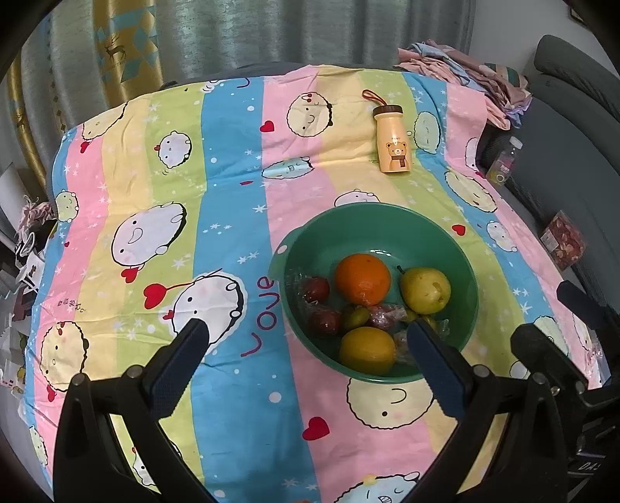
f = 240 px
Getting the striped cartoon cloth near <233, 217> to the yellow-green pear means moving it which way on screen, right or left?
right
Does the cream bear bottle have to move farther from or closer to the camera to get to the orange near <362, 279>?
closer
where is the orange near <362, 279> relative to the striped cartoon cloth near <233, 217> in camera left/right, up/down, forward/back terms? [inches]
right 7.2 inches, down 3.4 inches, back 4.9 inches
In image coordinates, must the yellow citrus fruit near <367, 350> move up or down to reach the green bowl near <388, 224>?
up
The cream bear bottle remains still. In the picture, must the green bowl near <388, 224> travel down or up to get to it?
up
Judging by the image, which way, down or up, should the yellow-green pear go to reach the cream bear bottle?
up
